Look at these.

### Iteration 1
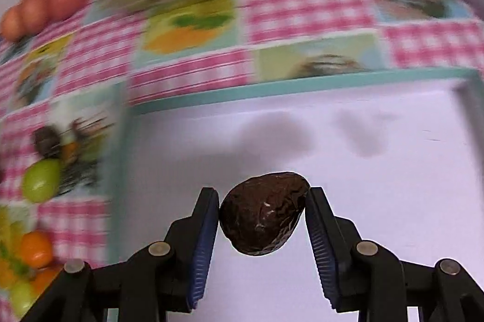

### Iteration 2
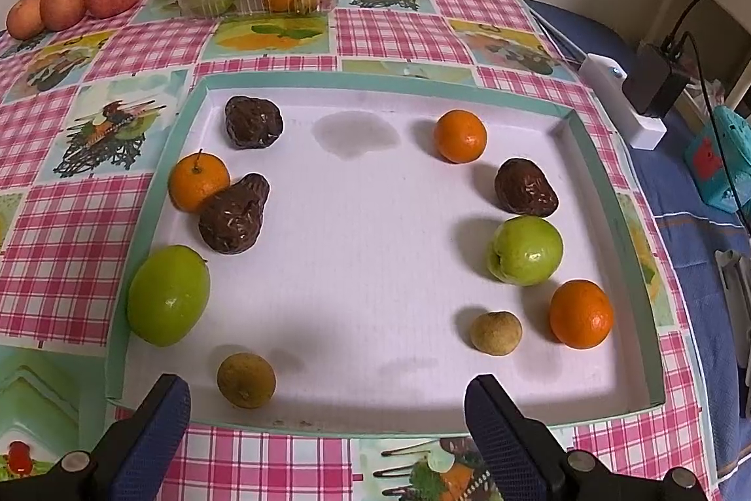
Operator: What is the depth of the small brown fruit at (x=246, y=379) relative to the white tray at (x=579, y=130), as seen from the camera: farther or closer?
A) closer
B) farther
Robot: A
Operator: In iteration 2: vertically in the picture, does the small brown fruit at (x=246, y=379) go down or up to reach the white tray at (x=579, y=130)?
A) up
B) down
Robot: A
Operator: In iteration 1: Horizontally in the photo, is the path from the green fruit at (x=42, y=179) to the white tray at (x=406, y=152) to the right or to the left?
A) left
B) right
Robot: B
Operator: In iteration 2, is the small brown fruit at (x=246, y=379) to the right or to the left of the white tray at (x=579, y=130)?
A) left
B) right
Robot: A
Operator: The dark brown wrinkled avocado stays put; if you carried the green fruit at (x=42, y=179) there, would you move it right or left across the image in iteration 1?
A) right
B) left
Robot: A
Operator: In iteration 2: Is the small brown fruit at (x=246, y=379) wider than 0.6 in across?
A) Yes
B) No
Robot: A
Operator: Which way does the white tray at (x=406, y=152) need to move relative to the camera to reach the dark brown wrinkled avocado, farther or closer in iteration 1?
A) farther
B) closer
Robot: B
